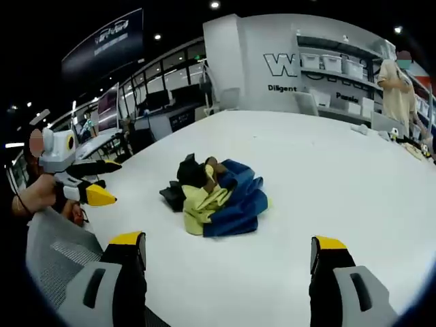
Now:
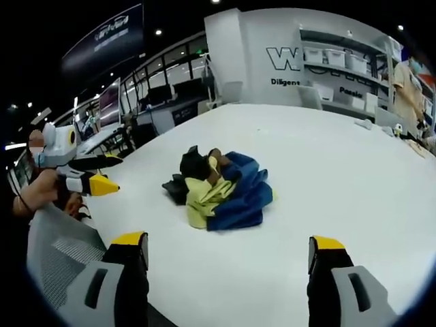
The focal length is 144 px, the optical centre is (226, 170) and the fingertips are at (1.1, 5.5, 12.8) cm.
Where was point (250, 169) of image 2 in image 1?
[246, 177]
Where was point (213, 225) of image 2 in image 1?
[209, 232]
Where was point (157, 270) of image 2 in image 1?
[153, 277]
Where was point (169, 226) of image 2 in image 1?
[166, 232]
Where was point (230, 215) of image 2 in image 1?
[226, 222]
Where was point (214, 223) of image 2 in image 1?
[210, 230]
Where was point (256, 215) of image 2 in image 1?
[251, 222]
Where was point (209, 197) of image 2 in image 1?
[205, 204]
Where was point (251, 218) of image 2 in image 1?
[246, 225]
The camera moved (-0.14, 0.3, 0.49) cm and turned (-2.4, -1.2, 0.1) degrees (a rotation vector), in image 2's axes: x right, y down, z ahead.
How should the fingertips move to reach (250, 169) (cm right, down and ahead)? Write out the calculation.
Match in image 1: (246, 177)
Lens distortion: small
With the camera's turn undone = (246, 177) rotated by (2.4, 1.2, -0.1) degrees = (249, 171)
Shift in y = 171 - 169 = 2 px, too small to triangulate
Depth ≈ 22.2 cm
Right of the camera = (x - centre x) * depth / focal length = (250 - 226) * 22.2 / 144 = 3.7 cm
Down from the camera = (y - centre y) * depth / focal length = (169 - 170) * 22.2 / 144 = -0.2 cm
From the fingertips = (right, down, depth) - fingertips = (3.7, -0.2, 22.2) - (1.1, 5.5, 12.8) = (2.6, -5.7, 9.4) cm
Between the fingers? no
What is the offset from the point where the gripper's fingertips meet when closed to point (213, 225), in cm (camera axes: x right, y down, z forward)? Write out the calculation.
Match in image 1: (209, 232)
Lens distortion: small
With the camera's turn undone = (209, 232) rotated by (2.4, 1.2, -0.1) degrees = (212, 225)
Shift in x = 212 - 213 = -1 px, too small to triangulate
Depth ≈ 21.2 cm
Right of the camera ≈ -2.0 cm
Down from the camera ≈ 8.6 cm
From the fingertips = (right, down, depth) - fingertips = (-2.0, 8.6, 21.2) - (1.1, 5.5, 12.8) = (-3.1, 3.1, 8.4) cm
Between the fingers? no
